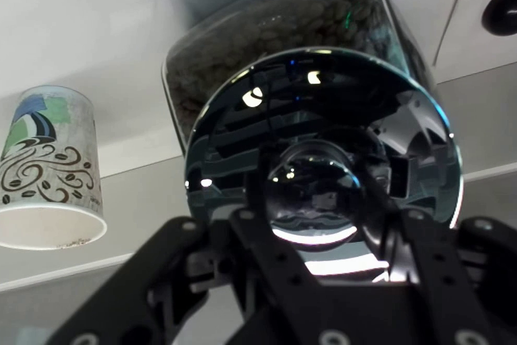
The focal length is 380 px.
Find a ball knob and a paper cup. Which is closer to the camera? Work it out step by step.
Ball knob: pixel (314, 204), depth ≈ 16.7 cm
Paper cup: pixel (49, 157), depth ≈ 27.4 cm
Comparison: 16.7 < 27.4
Answer: ball knob
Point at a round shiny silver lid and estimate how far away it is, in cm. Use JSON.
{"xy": [234, 125], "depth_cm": 17.7}
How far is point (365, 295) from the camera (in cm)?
9.2
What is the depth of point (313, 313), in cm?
7.5
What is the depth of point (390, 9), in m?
0.197
